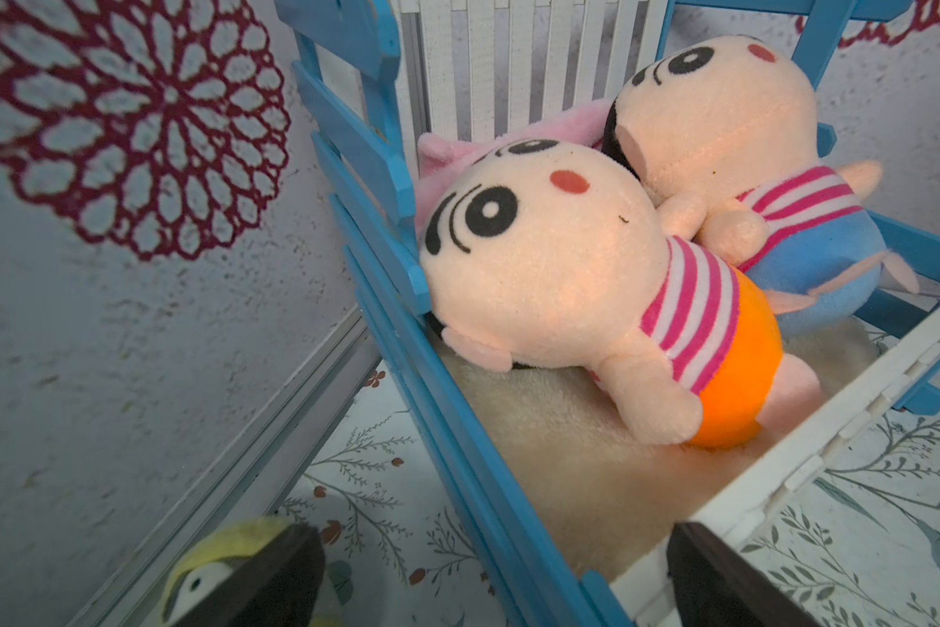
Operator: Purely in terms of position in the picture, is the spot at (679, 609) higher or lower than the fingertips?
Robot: Lower
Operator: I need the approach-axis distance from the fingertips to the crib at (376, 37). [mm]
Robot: 45 millimeters
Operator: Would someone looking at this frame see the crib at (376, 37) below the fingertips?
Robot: No
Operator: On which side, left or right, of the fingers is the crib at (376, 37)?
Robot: Left
